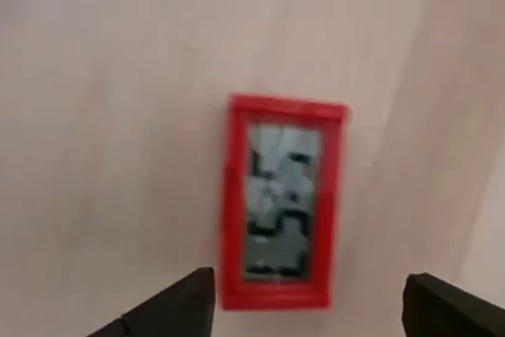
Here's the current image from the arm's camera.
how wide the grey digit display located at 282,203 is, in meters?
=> 0.037 m
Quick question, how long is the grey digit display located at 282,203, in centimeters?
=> 6.8 cm
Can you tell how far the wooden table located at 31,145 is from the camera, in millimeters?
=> 112 mm
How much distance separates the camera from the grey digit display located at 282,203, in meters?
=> 0.121 m
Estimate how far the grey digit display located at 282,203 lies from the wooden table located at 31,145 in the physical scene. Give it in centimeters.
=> 7.4 cm
